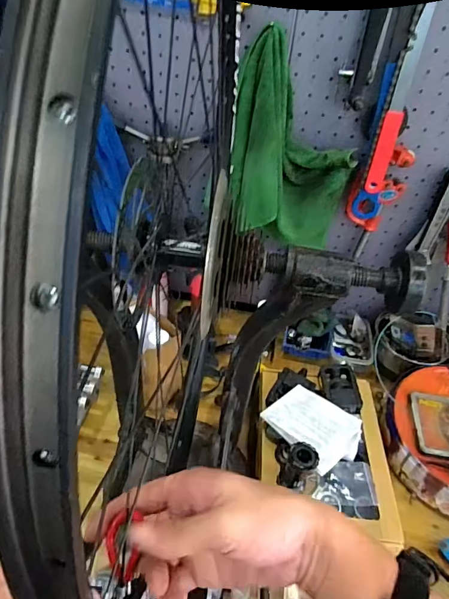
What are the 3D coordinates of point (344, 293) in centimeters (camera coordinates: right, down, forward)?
(10.5, -0.6, 37.5)

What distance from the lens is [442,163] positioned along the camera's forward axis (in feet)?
2.562

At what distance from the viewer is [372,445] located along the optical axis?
772 millimetres

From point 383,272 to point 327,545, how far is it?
0.733ft

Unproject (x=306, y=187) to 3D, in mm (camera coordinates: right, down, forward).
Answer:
(153, -210, 798)

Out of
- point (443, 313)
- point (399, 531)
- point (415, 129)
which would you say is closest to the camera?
point (399, 531)

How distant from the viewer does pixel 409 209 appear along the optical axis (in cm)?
84.8

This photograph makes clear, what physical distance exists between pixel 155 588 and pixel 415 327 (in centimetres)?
78.9

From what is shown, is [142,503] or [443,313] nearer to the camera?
[142,503]

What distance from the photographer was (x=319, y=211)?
0.818m

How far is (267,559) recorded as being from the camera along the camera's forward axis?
26.9 cm

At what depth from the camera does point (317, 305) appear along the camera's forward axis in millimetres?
405

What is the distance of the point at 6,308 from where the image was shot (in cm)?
12.0

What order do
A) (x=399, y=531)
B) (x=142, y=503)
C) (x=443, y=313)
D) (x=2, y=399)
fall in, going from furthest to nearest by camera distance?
(x=443, y=313), (x=399, y=531), (x=142, y=503), (x=2, y=399)

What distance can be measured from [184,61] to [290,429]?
2.195 ft

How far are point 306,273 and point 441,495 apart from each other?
1.926 feet

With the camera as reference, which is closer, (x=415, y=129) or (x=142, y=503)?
(x=142, y=503)

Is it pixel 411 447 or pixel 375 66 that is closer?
pixel 375 66

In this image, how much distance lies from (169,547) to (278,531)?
0.069m

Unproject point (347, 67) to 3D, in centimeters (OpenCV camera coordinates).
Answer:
(20.2, -38.0, 69.9)

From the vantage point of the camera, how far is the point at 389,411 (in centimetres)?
82.6

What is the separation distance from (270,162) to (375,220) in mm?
245

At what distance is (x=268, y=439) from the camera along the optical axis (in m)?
0.753
